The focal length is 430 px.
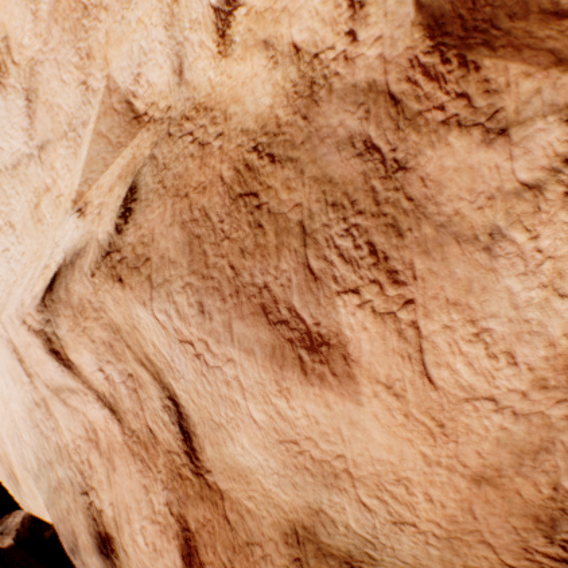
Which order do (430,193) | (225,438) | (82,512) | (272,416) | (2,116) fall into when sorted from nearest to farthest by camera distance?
(430,193) < (272,416) < (225,438) < (82,512) < (2,116)

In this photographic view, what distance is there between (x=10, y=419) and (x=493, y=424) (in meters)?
4.97

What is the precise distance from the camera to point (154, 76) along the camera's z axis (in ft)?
12.1

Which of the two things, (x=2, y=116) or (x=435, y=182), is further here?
(x=2, y=116)

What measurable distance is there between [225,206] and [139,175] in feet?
3.14

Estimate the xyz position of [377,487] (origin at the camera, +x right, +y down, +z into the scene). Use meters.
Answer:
(0.56, 1.24, 2.59)

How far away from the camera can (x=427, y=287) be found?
7.78 feet

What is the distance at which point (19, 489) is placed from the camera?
512 centimetres

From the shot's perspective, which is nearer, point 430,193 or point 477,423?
point 477,423

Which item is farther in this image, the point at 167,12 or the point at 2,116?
the point at 2,116

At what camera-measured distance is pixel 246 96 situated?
3.12 m

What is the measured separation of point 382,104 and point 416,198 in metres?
0.61

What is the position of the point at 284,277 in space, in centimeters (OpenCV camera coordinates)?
(-1, -3, 263)

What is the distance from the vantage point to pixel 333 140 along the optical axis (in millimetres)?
2712

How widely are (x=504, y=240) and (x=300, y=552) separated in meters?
2.41

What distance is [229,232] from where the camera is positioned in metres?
2.79

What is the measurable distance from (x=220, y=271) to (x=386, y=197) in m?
1.07

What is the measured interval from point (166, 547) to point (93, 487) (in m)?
0.86

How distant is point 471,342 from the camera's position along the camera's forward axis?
2.26 meters

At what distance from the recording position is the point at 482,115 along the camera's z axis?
8.06 ft

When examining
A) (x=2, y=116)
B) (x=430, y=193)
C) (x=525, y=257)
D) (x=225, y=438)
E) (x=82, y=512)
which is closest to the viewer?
(x=525, y=257)

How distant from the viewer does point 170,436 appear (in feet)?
10.2

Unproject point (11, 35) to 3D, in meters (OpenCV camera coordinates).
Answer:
(-2.93, -2.64, 4.56)
